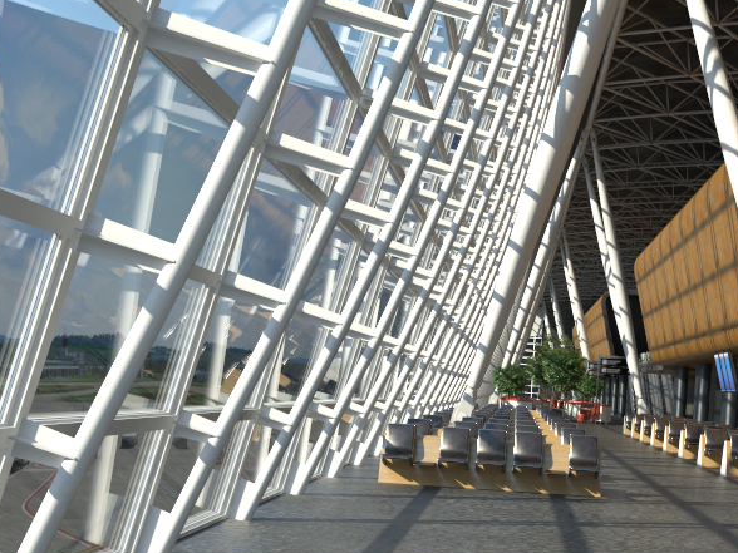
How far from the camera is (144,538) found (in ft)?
27.8

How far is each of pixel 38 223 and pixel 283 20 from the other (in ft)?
5.23

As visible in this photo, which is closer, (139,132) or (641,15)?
(139,132)

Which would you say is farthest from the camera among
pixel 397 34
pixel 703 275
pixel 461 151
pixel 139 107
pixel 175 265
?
pixel 703 275

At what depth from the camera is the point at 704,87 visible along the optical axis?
56383mm

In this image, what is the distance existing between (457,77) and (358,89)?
39.1 inches

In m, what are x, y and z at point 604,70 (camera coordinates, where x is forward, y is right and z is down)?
(44.86, 9.49, -8.26)

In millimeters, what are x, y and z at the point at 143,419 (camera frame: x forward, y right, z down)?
(7762, -1549, 995)

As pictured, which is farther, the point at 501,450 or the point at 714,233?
the point at 714,233

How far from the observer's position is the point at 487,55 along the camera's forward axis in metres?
16.7

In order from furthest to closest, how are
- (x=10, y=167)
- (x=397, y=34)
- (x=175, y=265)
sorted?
(x=397, y=34)
(x=175, y=265)
(x=10, y=167)

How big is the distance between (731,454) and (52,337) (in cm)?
1812

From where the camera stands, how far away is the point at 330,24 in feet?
32.0

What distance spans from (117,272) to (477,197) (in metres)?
15.8

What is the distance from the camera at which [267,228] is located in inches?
384

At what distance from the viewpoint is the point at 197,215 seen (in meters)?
5.79

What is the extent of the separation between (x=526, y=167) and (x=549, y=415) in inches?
295

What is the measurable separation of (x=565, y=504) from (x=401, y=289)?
3615 mm

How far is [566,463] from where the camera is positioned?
52.1 ft

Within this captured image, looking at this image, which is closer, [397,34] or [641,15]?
[397,34]

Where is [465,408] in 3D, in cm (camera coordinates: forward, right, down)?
(2382, 208, 286)

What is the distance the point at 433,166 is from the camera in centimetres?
1387

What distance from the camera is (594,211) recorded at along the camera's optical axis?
59512mm
